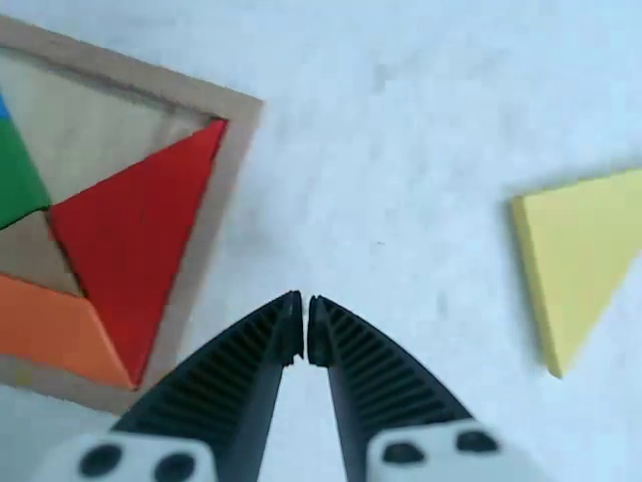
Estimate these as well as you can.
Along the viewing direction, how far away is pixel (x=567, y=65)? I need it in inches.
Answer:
Approx. 7.1 in
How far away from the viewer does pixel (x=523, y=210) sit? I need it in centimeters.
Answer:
Approx. 17.9 cm
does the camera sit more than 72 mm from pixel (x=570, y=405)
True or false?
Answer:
True
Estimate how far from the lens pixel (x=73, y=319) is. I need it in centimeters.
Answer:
Approx. 17.4 cm
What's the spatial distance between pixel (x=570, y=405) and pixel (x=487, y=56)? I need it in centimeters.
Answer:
Approx. 14.1 cm
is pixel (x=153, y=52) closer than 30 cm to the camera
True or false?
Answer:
True
